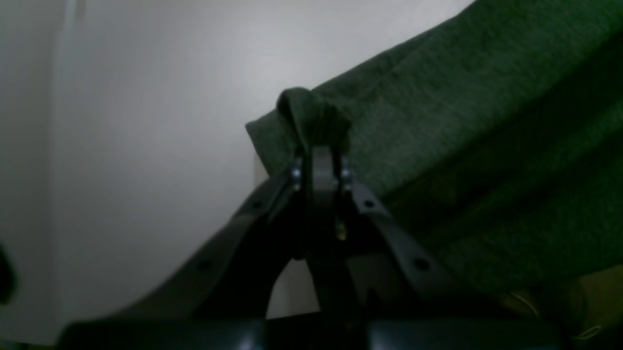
- the point at (282, 191) further from lens than the point at (531, 230)
Answer in JSON.
- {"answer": false}
- In this picture, how far from the camera is the t-shirt near (463, 121) (inches)? Answer in JSON.
- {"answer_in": 5.1}
- Does the point at (227, 82) or the point at (527, 91) sit farther from the camera? Answer in JSON.
- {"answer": "point at (227, 82)"}
- How far apart are the t-shirt near (463, 121) and the point at (81, 190) in real space, point to point (inches)? Answer in JSON.
- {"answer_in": 10.9}
- the depth at the point at (81, 190) (inches)? Answer in JSON.
- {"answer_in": 8.3}
